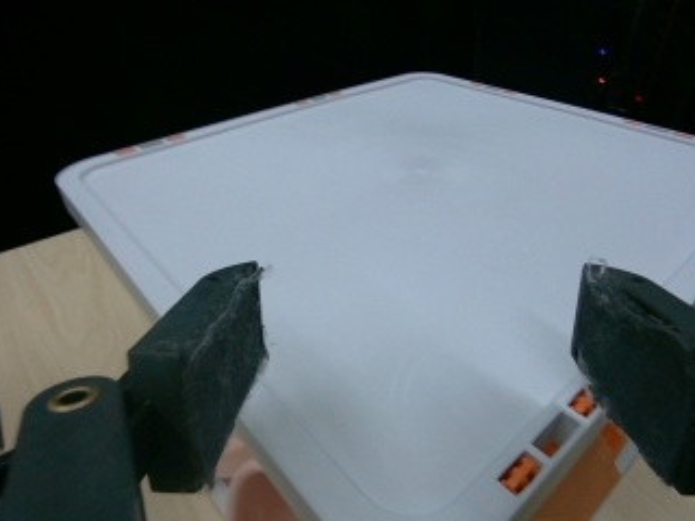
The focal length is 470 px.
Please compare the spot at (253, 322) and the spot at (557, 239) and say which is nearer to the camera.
spot at (253, 322)
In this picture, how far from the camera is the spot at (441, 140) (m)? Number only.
0.245
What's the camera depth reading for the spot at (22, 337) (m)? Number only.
0.391
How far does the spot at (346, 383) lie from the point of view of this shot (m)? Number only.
0.116
